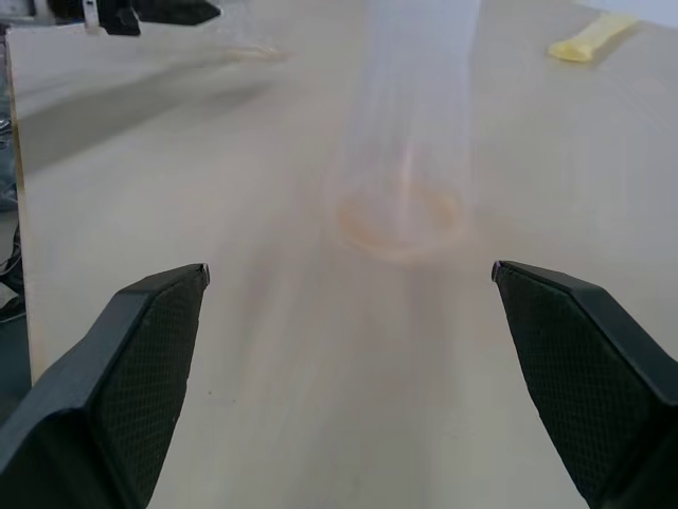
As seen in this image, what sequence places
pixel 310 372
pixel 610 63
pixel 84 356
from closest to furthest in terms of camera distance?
pixel 84 356, pixel 310 372, pixel 610 63

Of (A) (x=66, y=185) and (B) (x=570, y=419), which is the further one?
(A) (x=66, y=185)

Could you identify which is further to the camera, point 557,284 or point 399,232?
point 399,232

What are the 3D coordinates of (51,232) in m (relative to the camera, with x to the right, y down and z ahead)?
(-0.167, -0.013, 0.246)

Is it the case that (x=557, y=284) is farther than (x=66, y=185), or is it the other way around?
(x=66, y=185)

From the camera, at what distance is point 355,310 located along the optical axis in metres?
0.202

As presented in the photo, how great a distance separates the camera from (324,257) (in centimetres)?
22.9

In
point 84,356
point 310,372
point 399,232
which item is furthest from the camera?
point 399,232

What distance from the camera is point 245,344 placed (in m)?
0.186

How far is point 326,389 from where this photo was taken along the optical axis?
170 millimetres

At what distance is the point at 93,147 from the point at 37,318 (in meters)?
0.173

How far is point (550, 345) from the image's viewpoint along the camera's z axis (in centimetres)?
7.8

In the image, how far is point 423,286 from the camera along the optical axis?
0.214 m

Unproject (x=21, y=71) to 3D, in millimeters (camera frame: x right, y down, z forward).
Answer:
(-320, -188, 426)

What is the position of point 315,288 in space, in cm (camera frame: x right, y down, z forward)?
(-0.9, 1.7, 21.2)

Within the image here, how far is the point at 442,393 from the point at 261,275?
0.106m

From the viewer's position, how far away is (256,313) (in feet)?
0.653

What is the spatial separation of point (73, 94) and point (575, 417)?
461 mm

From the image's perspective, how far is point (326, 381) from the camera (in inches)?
6.81

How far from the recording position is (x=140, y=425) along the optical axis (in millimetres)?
65

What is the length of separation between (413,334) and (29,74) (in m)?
0.468

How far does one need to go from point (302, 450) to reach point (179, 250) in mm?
132
